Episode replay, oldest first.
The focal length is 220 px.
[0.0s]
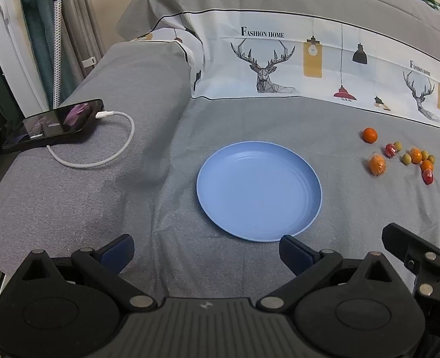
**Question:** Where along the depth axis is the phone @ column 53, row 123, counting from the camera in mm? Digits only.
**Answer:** 220

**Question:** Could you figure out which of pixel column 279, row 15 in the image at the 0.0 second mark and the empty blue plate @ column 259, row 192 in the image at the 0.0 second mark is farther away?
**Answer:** pixel column 279, row 15 in the image at the 0.0 second mark

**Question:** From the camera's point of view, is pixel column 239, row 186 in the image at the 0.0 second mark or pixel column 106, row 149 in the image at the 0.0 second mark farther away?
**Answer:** pixel column 239, row 186 in the image at the 0.0 second mark

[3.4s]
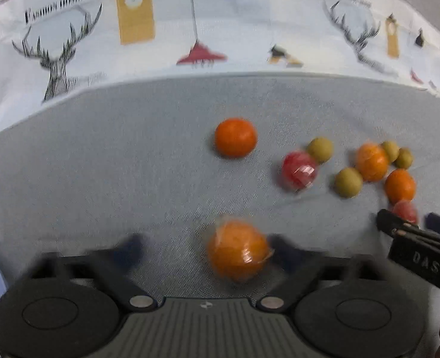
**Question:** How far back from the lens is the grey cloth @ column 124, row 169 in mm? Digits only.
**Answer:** 190

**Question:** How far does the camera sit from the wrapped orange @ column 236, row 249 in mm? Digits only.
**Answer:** 124

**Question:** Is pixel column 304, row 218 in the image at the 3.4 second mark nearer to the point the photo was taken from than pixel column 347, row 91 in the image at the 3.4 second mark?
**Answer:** Yep.

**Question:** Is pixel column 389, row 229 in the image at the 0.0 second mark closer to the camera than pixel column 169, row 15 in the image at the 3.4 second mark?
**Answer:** Yep.

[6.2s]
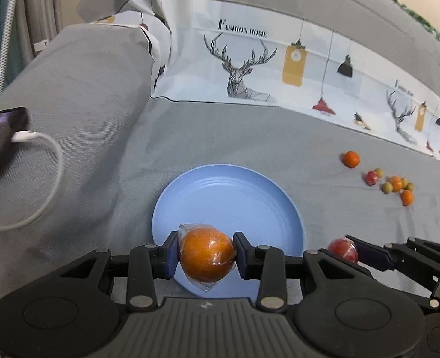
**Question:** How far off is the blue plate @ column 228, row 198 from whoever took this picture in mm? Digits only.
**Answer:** 316

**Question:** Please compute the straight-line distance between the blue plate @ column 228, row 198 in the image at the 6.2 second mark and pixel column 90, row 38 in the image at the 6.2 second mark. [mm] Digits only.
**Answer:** 342

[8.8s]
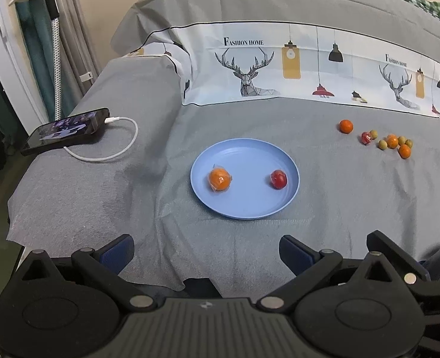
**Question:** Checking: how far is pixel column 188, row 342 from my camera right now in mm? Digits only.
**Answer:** 43

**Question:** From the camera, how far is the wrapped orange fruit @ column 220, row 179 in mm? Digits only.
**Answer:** 379

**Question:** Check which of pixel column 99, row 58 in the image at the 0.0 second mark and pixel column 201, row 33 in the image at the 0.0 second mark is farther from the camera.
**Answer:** pixel column 99, row 58 in the image at the 0.0 second mark

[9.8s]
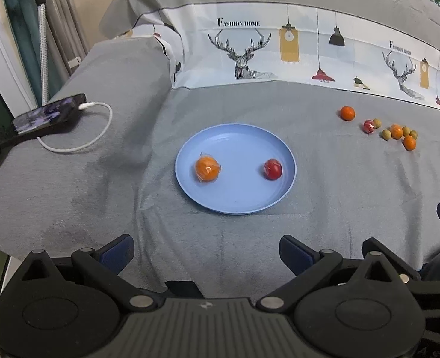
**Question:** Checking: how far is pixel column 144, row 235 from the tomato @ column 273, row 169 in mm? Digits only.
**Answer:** 220

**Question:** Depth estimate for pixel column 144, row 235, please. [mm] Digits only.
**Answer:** 292

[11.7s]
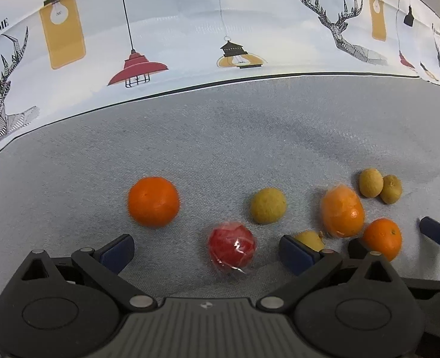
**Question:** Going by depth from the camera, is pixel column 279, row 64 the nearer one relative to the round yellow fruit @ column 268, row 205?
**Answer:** Nope.

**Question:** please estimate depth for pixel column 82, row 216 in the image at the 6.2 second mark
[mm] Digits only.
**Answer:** 176

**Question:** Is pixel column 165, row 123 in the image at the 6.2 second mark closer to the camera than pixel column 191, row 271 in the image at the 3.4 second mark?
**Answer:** Nope.

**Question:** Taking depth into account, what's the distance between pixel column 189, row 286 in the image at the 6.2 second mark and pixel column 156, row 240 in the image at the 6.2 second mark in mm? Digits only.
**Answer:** 66

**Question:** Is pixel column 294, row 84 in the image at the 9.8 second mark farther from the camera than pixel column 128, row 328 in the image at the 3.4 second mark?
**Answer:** Yep.

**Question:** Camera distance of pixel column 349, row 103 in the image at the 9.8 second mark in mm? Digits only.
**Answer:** 508

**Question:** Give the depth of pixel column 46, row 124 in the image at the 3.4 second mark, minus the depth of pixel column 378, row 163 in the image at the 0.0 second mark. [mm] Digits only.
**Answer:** -134

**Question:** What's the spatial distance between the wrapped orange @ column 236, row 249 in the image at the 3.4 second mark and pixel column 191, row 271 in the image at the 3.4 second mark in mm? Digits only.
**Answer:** 40

